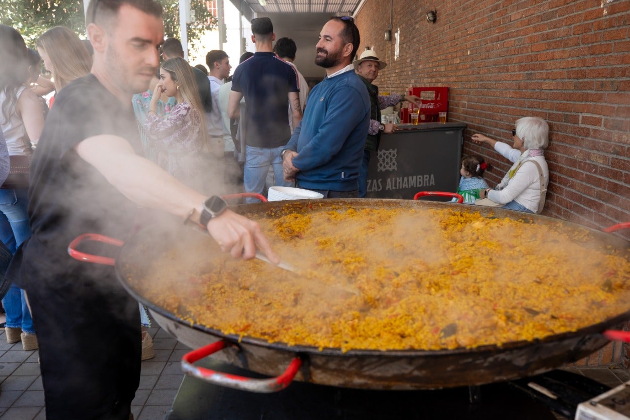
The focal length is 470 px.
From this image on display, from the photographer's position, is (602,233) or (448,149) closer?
(602,233)

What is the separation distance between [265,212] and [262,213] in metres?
0.01

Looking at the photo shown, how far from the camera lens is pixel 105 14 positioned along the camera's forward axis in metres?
1.68

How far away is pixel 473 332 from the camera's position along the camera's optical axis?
1192 mm

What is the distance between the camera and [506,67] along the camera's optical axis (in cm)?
495

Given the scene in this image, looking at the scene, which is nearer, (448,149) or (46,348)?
(46,348)

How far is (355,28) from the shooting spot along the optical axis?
3785 millimetres

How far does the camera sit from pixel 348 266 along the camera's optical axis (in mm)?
1750

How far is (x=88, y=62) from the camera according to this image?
10.9 ft

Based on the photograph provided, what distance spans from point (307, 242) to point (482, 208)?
2.95ft

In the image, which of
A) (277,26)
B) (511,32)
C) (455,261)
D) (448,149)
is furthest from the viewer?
(277,26)

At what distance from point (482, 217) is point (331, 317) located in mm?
1219

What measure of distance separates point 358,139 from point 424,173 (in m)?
2.97

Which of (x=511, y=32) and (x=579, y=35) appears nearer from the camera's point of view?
(x=579, y=35)

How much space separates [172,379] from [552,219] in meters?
2.63

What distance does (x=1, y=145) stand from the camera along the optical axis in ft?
9.21

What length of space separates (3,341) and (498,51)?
5.46 m

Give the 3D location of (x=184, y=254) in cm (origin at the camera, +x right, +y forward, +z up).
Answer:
(-55, 202, -19)

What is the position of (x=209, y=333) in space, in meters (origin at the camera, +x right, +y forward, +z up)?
(-0.25, 1.10, -0.29)

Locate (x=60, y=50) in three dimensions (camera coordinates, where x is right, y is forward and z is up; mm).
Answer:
(-1693, 3215, 1062)

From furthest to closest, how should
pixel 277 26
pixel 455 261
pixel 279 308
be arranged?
1. pixel 277 26
2. pixel 455 261
3. pixel 279 308

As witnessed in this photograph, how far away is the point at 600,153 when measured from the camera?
3.33m

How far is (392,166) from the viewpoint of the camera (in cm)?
606
